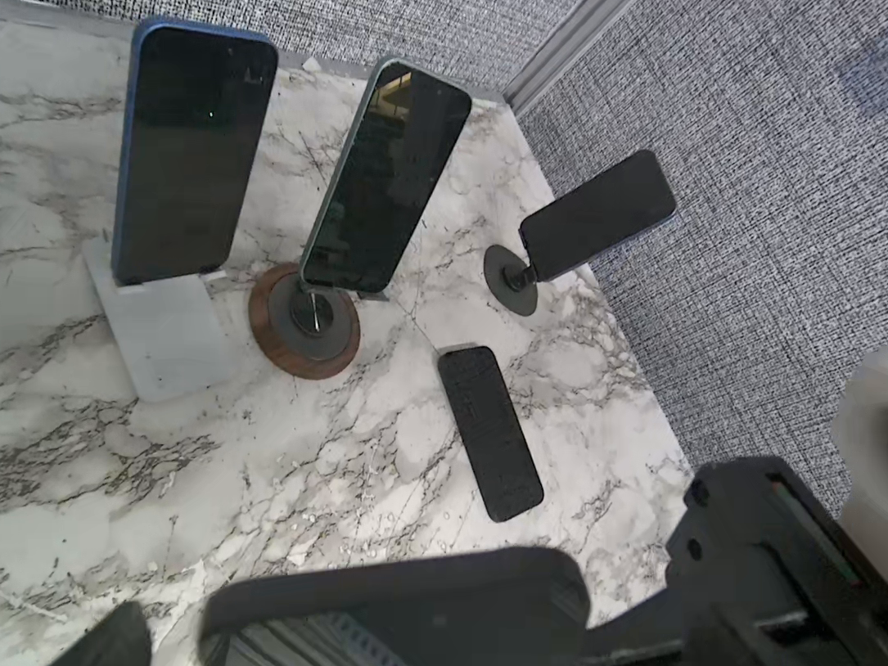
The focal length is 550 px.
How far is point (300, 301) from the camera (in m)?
0.426
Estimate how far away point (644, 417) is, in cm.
67.6
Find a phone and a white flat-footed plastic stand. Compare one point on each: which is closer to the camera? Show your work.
Phone: at (200, 79), depth ≈ 26.4 cm
White flat-footed plastic stand: at (173, 342), depth ≈ 35.9 cm
Comparison: 26.4 < 35.9
Answer: phone
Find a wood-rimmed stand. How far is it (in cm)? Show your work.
Location: (304, 318)
Edge pixels: (250, 294), (354, 355)
Apparent size = √((354 - 250)² + (355 - 294)²) = 121 px
Physical size ≈ 9.2 cm
Depth = focal length · physical size / apparent size = 550 · 9.2 / 121 = 41.8 cm
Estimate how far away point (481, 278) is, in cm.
59.9
